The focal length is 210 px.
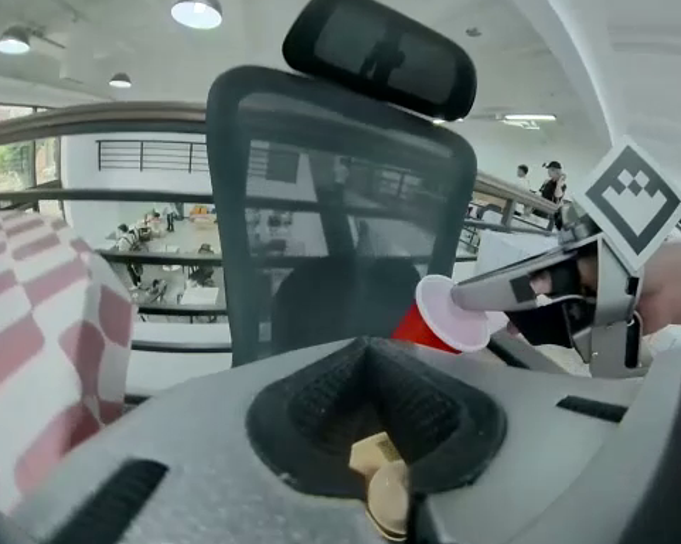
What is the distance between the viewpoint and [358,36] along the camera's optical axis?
0.720 ft

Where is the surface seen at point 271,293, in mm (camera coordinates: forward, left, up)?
(328, 105, -35)

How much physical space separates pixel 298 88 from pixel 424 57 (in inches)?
9.61

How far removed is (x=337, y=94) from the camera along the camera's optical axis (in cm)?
27.8

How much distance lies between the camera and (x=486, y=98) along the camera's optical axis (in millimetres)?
3462

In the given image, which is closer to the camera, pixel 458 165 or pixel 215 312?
pixel 458 165

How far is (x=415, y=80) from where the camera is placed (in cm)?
28.0

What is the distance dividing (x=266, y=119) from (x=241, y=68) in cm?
9.1

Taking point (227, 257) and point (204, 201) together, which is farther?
point (204, 201)

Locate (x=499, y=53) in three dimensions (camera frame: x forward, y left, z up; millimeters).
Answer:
(1848, -2607, 3584)

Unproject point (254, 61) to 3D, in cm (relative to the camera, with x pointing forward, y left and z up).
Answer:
(363.2, 233.1, 500.0)

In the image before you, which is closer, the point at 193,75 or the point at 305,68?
the point at 305,68

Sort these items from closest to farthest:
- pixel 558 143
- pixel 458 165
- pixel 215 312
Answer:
pixel 458 165 → pixel 215 312 → pixel 558 143

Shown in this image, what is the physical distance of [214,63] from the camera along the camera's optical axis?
3.346 m

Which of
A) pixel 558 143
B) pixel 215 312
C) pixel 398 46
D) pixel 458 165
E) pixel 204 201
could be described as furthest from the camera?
pixel 558 143

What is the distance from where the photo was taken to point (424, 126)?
0.342 m

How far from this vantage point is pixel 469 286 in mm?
162

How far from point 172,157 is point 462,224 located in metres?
7.060

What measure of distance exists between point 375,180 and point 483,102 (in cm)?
641.4

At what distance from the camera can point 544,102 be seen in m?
2.504

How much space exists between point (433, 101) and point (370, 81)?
133 mm

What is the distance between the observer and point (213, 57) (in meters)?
3.207

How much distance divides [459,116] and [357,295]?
1.355 ft
